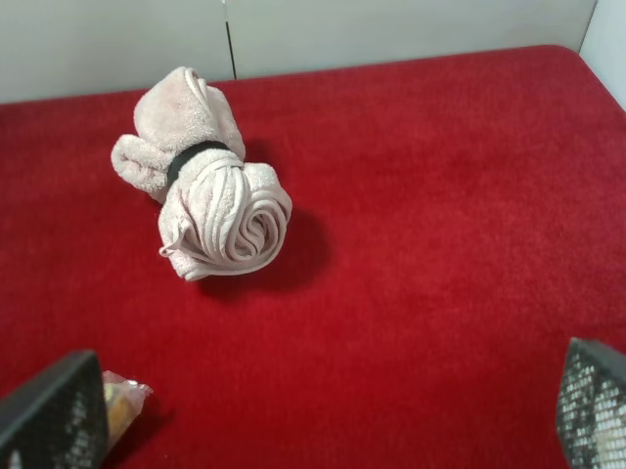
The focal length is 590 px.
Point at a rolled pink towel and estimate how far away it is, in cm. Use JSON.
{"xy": [210, 191], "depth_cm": 42.9}
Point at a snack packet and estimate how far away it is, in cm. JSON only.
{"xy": [121, 406], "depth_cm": 38.2}
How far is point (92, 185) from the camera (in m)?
0.557
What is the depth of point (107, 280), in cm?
48.3
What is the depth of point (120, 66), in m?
0.644
